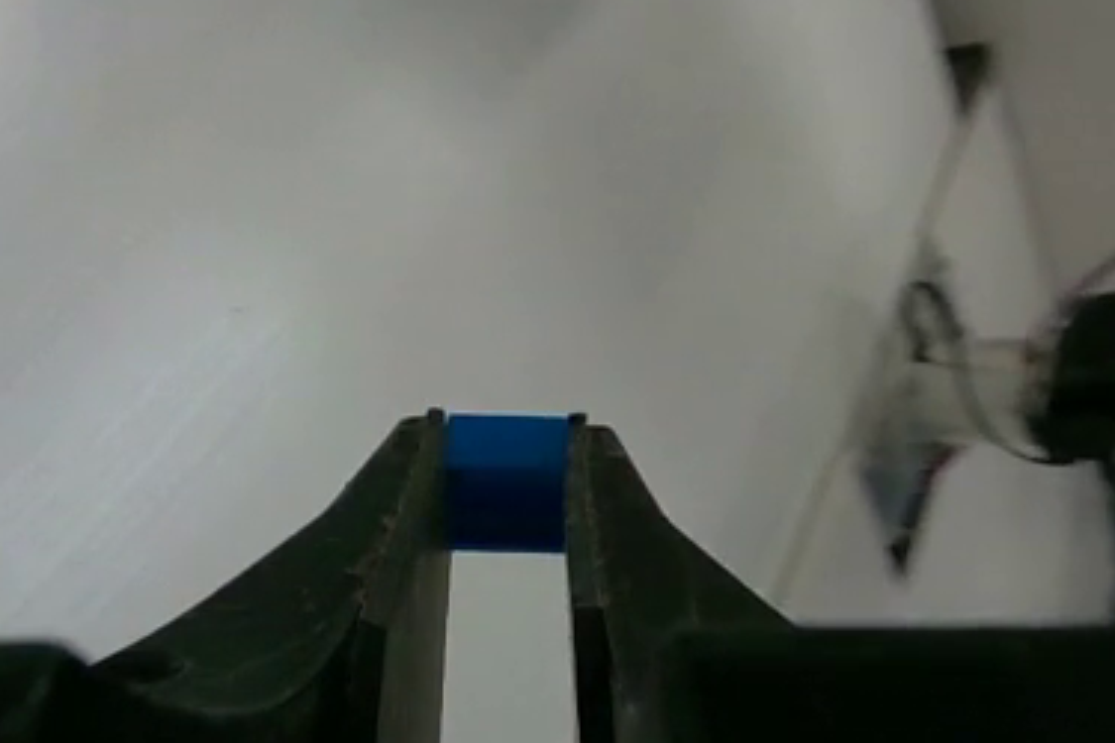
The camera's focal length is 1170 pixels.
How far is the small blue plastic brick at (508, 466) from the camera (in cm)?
14.8
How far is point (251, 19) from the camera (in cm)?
34.0
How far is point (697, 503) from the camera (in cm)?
53.5
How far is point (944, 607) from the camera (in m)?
0.793
